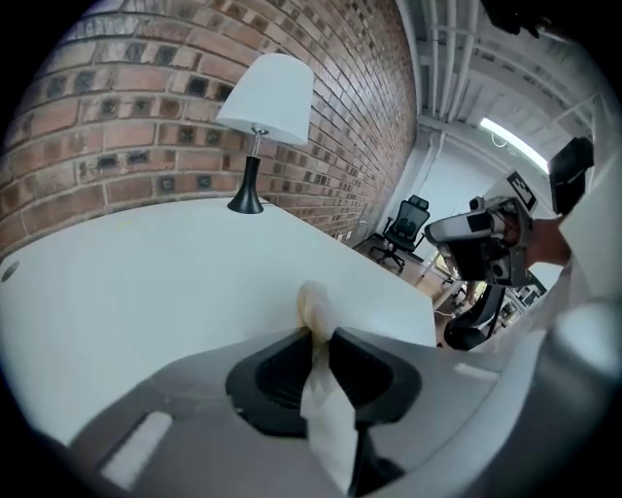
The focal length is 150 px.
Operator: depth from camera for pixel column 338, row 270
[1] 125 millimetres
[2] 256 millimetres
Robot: [2]
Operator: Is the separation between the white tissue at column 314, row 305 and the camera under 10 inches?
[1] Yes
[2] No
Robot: [1]
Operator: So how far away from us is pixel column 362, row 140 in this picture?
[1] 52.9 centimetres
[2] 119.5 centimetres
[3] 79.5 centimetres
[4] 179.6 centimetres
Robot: [3]
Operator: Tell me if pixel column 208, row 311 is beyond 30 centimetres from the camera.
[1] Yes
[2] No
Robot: [2]
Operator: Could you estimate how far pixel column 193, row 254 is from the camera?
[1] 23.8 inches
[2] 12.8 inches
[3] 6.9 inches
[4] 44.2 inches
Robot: [3]
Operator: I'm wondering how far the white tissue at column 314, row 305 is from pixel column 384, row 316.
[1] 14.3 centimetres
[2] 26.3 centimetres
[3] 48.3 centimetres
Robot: [1]
